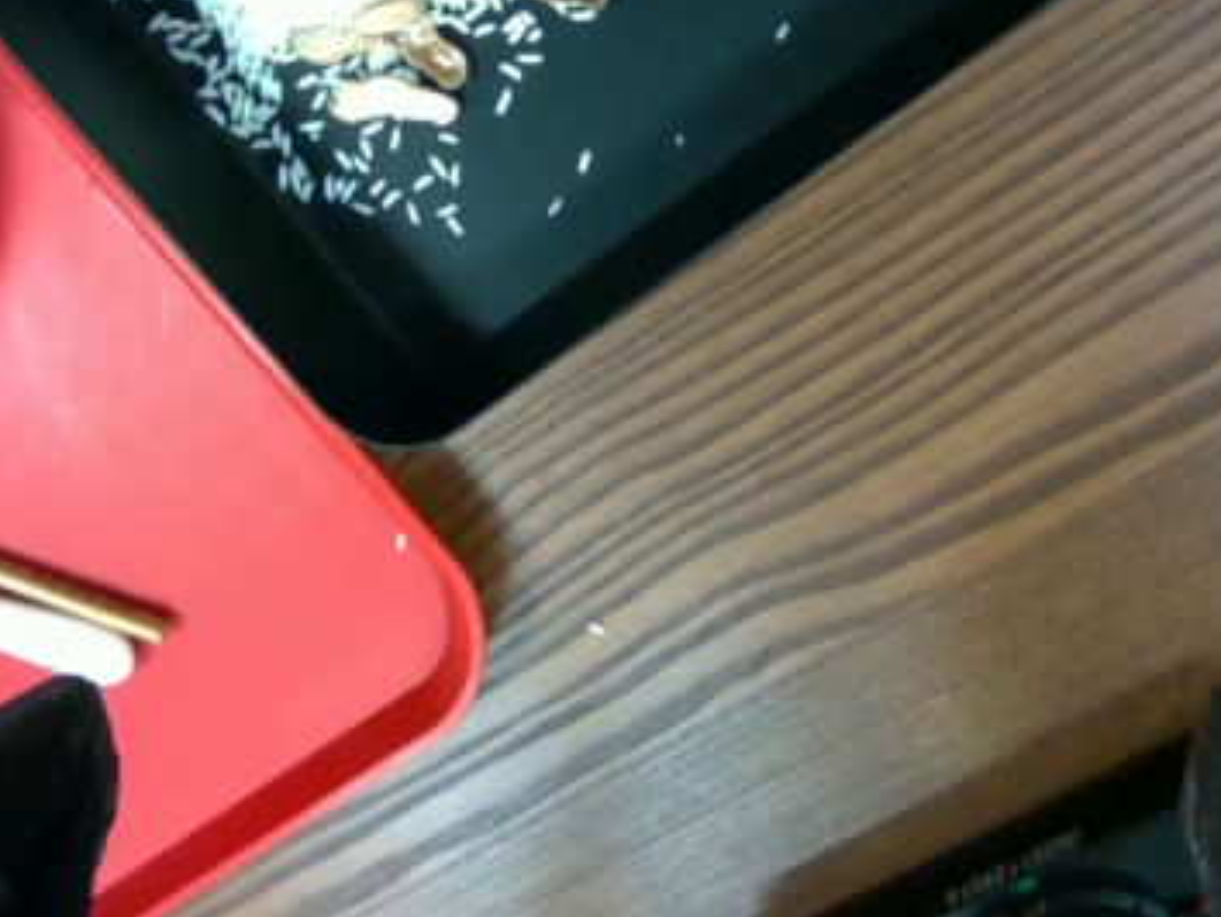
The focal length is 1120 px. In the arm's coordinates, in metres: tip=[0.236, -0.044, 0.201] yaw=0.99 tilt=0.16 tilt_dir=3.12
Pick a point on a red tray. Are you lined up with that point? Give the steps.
Red tray: at (81, 429)
Going straight down, the gripper lands at: (716, 256)
Offset right in the image ≈ -0.192 m
Offset up in the image ≈ -0.067 m
Image right, in the arm's axes = (cos(yaw), sin(yaw)) = (cos(0.99), sin(0.99)) = (0.549, 0.836)
Image up, in the arm's axes = (-sin(yaw), cos(yaw)) = (-0.836, 0.549)
Move = offset right * image right + offset up * image up = -0.192 * (0.549, 0.836) + (-0.067) * (-0.836, 0.549) = (-0.049, -0.197) m
Goal = tip + move = (0.236, -0.044) + (-0.049, -0.197) = (0.187, -0.241) m
Length of the move = sqrt((-0.049)^2 + (-0.197)^2) = 0.203 m
Lined up (within 0.02 m)? 0.203 >= 0.02, so no
